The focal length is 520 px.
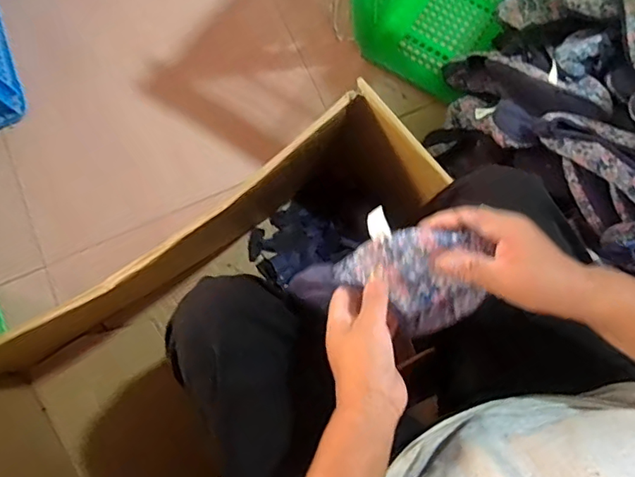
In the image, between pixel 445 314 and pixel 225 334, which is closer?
pixel 445 314

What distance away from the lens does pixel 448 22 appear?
3.459ft

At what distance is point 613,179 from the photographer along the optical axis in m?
0.671

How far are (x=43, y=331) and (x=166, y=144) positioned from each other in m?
0.410

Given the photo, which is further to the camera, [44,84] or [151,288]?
[44,84]

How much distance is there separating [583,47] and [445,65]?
306 millimetres

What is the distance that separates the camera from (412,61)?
1.037 meters

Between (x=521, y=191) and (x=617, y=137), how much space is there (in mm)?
250

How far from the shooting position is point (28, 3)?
1.132m

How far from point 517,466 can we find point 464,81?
2.606ft

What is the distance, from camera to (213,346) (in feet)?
1.715

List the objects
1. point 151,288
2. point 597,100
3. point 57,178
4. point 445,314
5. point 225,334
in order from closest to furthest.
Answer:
point 445,314
point 225,334
point 597,100
point 151,288
point 57,178

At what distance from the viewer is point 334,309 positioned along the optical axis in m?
0.484

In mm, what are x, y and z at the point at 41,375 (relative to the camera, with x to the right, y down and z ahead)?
(-468, 235, 959)

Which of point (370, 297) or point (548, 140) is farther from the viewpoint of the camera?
point (548, 140)

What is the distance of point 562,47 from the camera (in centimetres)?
78.4

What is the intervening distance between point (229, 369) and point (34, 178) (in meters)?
0.786

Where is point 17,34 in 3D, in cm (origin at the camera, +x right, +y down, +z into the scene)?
(-60.3, -41.3, 114.0)

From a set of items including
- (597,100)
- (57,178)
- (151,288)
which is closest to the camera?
(597,100)

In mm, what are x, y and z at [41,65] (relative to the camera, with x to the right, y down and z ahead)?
(-550, -349, 1126)

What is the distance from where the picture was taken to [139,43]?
111.5cm

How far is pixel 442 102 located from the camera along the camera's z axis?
3.343ft

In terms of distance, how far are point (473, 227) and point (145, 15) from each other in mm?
961
